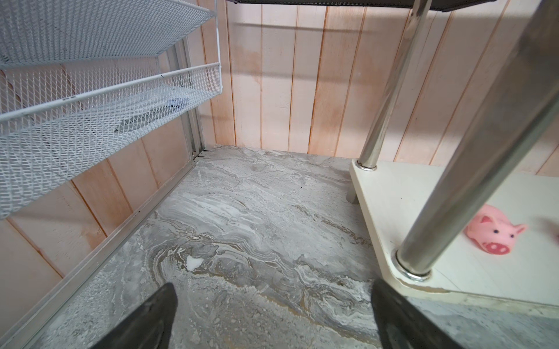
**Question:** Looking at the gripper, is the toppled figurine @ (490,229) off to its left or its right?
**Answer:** That's right.

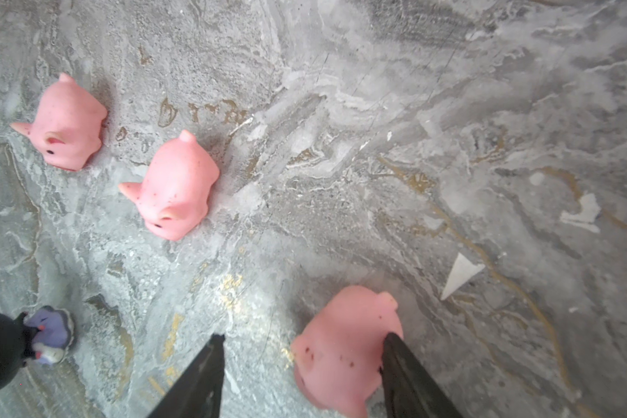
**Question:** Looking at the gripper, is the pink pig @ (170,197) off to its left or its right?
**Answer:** That's left.

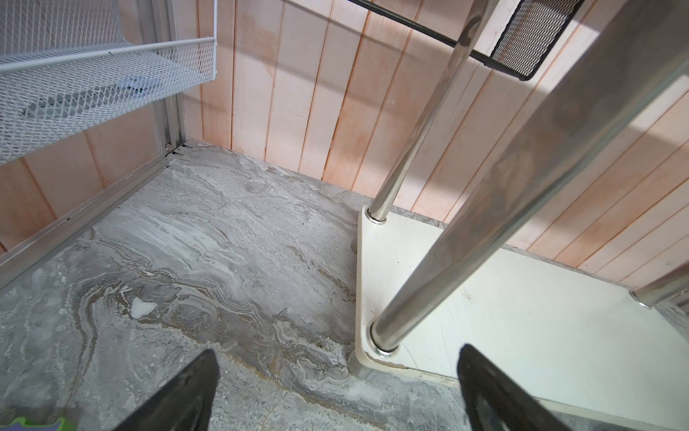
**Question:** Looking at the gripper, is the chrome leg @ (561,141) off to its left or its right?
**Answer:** That's right.

